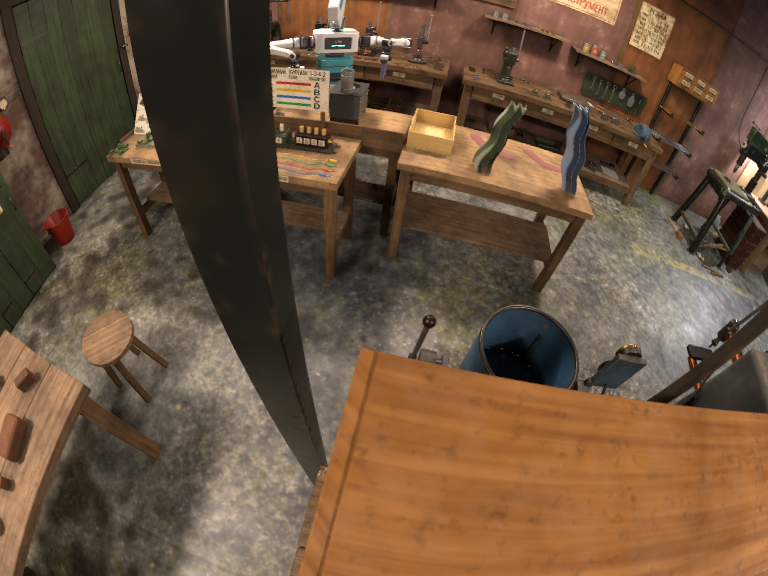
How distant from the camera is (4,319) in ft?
5.242

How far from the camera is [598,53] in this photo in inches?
111.75

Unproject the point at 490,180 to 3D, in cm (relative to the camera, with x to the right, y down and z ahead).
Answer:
(60.2, -60.8, 190.4)

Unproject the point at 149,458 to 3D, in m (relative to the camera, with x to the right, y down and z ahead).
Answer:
(-1.239, 0.901, 1.461)

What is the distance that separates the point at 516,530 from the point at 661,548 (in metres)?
0.161

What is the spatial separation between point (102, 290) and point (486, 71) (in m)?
4.101

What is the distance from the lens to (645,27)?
238.0 cm

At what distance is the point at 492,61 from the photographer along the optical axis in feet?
10.788

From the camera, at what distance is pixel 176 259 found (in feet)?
7.585

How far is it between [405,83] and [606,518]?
3.627 meters

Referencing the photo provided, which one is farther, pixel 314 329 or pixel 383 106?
pixel 383 106

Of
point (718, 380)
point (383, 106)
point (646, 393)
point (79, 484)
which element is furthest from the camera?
point (383, 106)

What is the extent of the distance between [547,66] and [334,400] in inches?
154.22

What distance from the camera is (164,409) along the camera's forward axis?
5.404 feet

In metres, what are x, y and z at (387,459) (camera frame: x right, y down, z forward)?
(0.003, 0.127, 0.245)

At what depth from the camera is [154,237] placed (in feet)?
7.959

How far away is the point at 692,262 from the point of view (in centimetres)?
304.2

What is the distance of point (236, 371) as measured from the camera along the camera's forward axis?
1860 millimetres

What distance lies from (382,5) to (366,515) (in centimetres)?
426.2

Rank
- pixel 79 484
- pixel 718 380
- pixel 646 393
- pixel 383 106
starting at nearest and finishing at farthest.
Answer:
pixel 718 380
pixel 79 484
pixel 646 393
pixel 383 106

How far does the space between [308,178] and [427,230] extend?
0.930 m

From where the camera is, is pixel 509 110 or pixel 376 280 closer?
pixel 509 110

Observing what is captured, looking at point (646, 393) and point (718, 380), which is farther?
point (646, 393)
